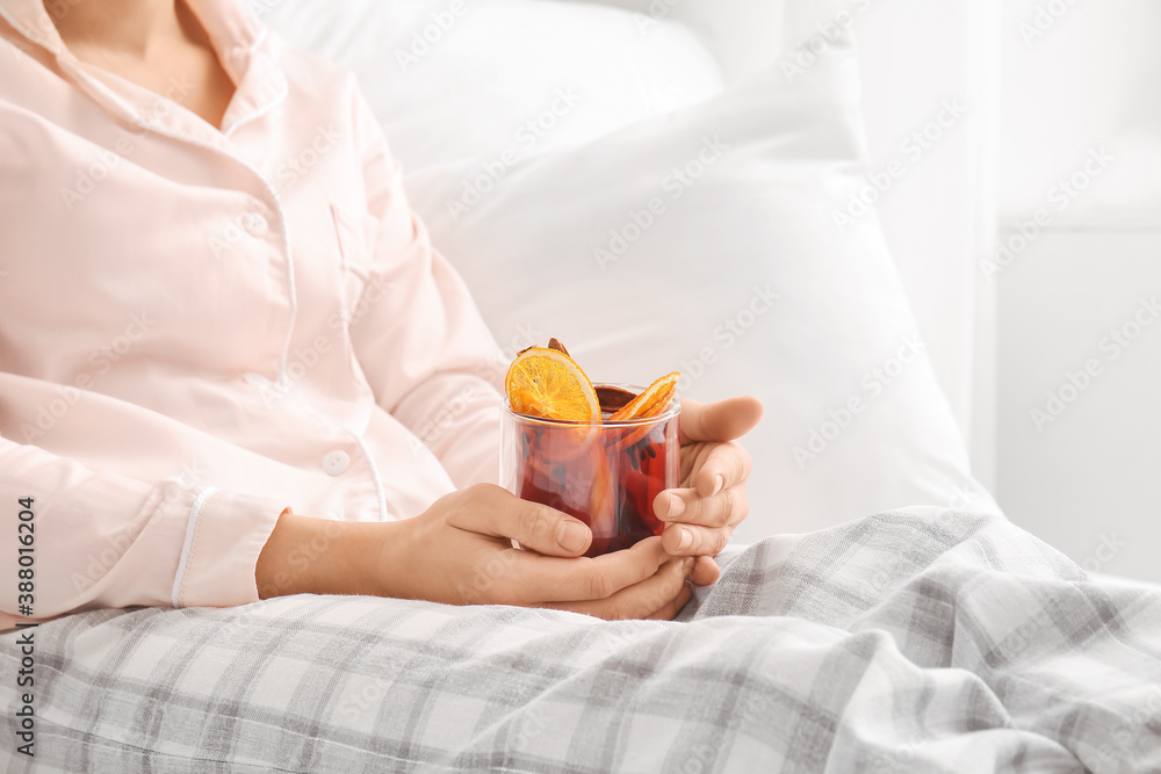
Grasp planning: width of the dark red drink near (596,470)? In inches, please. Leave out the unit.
3.3
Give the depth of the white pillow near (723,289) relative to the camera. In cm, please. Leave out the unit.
98.0
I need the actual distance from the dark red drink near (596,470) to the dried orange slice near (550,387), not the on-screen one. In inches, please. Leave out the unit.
1.8
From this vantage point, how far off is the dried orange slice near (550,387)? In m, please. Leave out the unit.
0.695
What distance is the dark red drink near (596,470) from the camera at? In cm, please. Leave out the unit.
69.5
